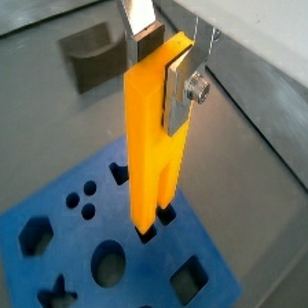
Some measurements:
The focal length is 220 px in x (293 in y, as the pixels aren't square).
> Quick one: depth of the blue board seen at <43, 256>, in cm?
~25.9 cm
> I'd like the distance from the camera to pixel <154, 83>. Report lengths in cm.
~11.6 cm
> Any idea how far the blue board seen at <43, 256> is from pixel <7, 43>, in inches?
~17.3 in
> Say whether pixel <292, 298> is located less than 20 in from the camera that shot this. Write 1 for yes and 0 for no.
1
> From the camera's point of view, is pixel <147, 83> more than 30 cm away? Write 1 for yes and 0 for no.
0
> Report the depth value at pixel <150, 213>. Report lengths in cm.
~21.4 cm
